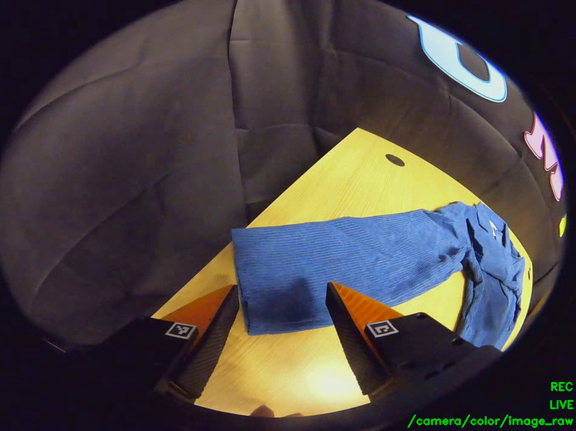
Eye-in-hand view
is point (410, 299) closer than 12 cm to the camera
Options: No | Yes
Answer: No
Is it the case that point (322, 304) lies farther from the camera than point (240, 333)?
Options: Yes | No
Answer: Yes
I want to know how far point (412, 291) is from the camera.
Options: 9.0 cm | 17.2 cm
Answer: 17.2 cm
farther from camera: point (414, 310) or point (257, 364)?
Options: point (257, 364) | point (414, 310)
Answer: point (414, 310)
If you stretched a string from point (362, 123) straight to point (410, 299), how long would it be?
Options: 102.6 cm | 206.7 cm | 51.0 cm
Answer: 51.0 cm
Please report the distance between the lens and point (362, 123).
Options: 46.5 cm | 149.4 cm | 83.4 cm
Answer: 46.5 cm
